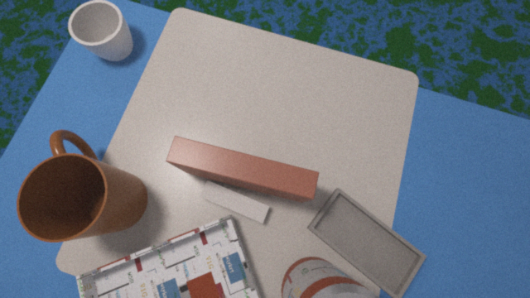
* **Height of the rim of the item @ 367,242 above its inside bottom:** 8 mm
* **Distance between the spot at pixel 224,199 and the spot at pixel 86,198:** 151 mm
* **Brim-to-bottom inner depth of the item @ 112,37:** 43 mm
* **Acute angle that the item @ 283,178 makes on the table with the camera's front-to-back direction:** 80°
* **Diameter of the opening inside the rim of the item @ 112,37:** 53 mm
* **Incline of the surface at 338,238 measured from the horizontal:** 0°
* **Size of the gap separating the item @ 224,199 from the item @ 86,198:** 60 mm
